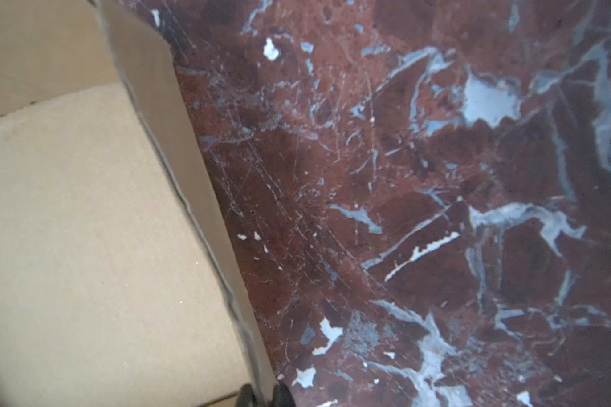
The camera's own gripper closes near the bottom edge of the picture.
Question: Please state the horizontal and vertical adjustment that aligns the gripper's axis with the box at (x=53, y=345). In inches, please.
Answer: 3.8 in to the left, 0.9 in down

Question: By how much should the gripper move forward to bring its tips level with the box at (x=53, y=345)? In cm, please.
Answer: 4.3 cm

